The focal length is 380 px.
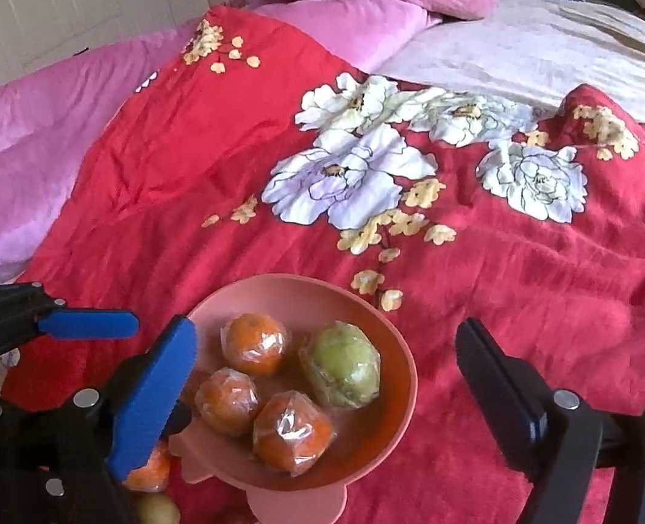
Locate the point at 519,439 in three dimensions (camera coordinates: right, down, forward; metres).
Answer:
(0.044, 0.041, 0.069)

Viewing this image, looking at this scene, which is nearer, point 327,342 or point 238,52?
point 327,342

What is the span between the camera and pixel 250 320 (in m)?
0.22

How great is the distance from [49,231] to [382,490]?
1.417 ft

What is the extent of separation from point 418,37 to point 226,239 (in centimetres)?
67.2

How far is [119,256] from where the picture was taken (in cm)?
33.1

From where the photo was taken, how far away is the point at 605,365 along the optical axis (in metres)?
0.16

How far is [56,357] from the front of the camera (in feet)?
0.81

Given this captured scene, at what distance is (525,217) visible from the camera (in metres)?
0.25

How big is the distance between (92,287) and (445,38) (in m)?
0.79

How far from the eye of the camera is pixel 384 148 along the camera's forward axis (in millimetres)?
358

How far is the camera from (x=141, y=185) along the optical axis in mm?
388

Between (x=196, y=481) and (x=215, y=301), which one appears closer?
(x=196, y=481)

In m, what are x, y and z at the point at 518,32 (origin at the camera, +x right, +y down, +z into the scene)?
(0.465, -0.525, 0.667)

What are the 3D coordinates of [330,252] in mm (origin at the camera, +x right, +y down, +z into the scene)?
(6, -7, 275)

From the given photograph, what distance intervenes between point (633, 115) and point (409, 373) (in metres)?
0.49

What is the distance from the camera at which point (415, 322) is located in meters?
0.22

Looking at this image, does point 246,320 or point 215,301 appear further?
point 215,301

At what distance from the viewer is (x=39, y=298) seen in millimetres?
170

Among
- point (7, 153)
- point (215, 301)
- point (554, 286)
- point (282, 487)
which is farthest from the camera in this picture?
point (7, 153)

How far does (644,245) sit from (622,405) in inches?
5.48

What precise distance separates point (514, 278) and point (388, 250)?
8.9 centimetres

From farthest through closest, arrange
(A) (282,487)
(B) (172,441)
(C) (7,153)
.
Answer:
(C) (7,153) > (B) (172,441) > (A) (282,487)
